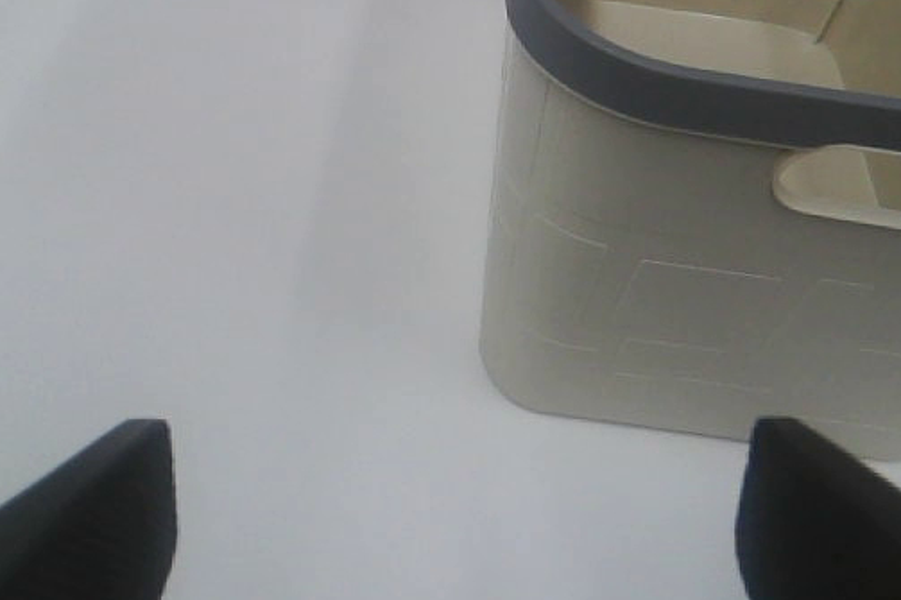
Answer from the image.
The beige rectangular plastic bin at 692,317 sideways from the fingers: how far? From here, 86 mm right.
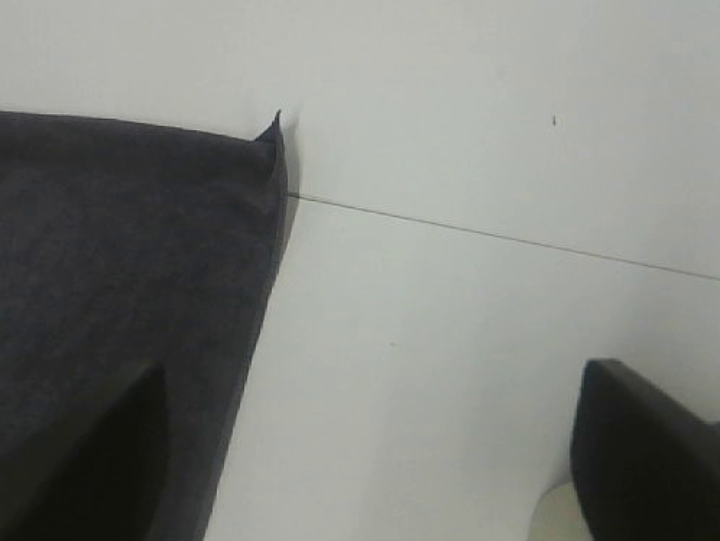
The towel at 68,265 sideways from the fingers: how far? From here, 183 mm left.
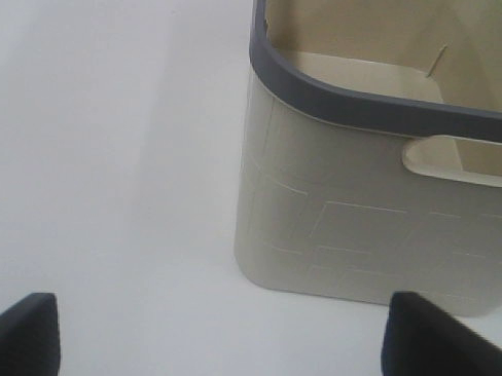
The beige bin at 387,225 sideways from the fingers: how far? From here, 100 mm right.
